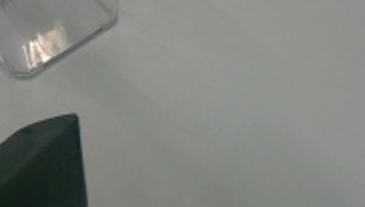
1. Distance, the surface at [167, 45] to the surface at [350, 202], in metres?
0.116 metres.
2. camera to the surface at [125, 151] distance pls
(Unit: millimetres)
188 millimetres.
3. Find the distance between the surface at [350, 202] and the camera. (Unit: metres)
0.191 metres.
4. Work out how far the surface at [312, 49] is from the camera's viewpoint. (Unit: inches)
9.4 inches.
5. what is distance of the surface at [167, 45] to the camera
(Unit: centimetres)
22.3 centimetres.
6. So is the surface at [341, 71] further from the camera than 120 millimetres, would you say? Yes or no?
Yes.
